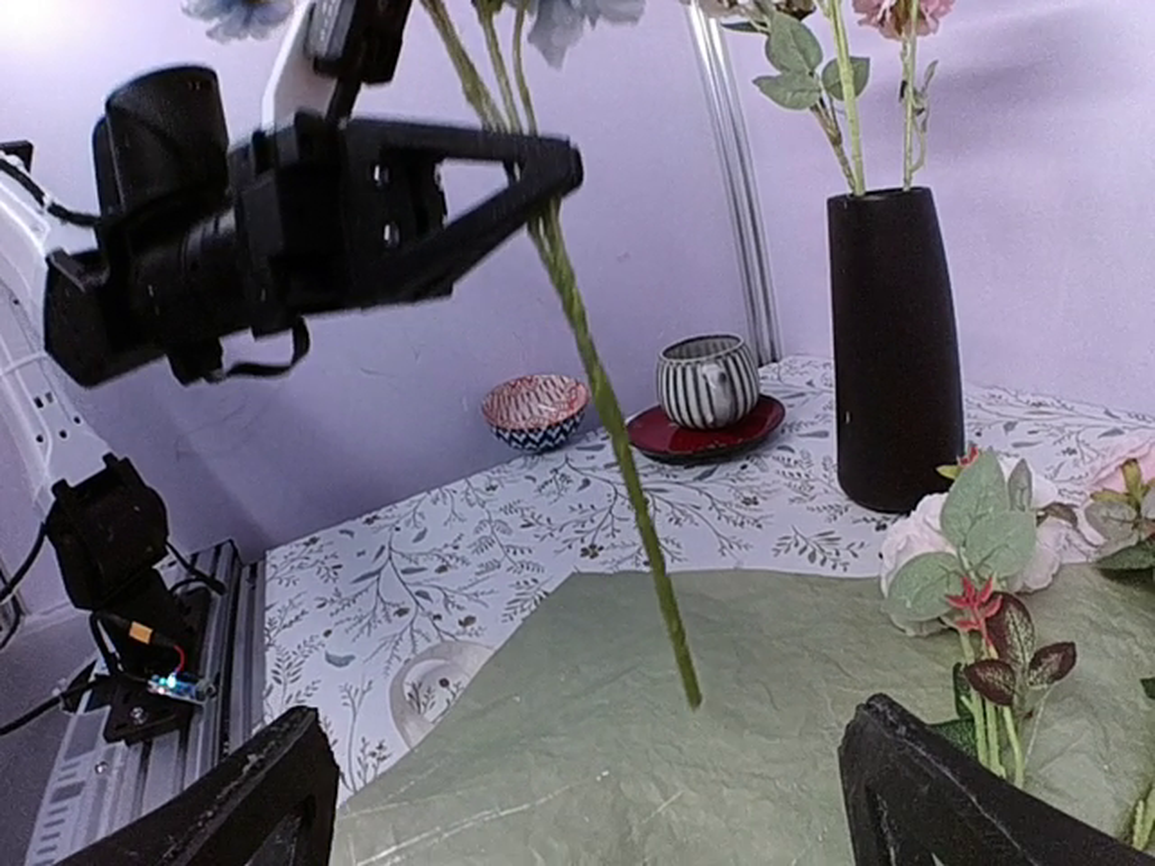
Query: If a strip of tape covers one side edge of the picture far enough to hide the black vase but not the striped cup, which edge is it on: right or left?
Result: right
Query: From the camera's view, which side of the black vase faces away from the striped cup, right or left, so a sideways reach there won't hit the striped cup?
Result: right
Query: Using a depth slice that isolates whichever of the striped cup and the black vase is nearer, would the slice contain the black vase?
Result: yes
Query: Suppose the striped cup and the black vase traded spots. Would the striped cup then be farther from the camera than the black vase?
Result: no
